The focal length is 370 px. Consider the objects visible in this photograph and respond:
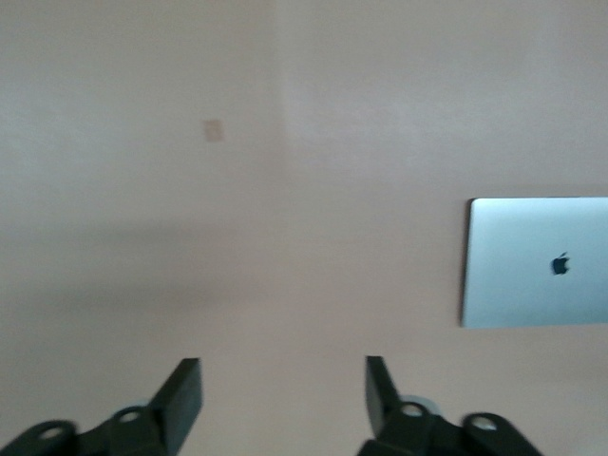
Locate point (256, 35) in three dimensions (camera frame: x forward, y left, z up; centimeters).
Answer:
(49.9, 7.0, 26.8)

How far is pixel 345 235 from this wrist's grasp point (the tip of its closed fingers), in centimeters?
40.2

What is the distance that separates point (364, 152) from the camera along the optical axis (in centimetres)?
53.8

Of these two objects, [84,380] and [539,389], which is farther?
[539,389]

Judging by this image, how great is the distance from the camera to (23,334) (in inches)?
21.36

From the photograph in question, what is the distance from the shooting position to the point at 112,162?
20.18 inches

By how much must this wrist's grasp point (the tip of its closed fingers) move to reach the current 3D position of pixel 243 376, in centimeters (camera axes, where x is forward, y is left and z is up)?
(41.7, 9.0, -16.7)

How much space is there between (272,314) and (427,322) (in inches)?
9.85

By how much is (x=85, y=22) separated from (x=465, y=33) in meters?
0.519

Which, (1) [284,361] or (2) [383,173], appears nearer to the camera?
(2) [383,173]

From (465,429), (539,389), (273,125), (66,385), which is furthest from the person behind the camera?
(539,389)

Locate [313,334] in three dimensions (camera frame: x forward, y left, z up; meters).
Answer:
(0.579, -0.011, -0.162)

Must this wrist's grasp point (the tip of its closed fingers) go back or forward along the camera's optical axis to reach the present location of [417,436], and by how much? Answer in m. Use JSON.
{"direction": "back", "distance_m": 0.065}

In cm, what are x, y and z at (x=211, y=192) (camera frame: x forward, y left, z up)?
(53.0, 13.8, 5.7)

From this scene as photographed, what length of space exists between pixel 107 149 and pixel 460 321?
0.594 metres

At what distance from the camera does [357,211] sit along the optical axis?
0.552 metres

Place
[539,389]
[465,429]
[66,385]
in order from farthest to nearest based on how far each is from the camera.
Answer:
[539,389] → [66,385] → [465,429]

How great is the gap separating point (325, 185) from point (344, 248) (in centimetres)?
9.9

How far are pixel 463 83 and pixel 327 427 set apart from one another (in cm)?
58.0

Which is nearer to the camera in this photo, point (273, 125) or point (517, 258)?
point (273, 125)

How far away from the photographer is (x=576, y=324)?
61.1cm

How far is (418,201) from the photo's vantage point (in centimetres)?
55.7

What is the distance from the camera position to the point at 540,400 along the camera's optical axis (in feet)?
2.076

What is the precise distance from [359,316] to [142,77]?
469 mm

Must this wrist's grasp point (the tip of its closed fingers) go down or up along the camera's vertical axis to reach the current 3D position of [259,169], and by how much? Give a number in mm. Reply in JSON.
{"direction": "up", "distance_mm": 152}

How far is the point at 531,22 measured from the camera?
525 mm

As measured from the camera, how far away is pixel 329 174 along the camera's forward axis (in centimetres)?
53.9
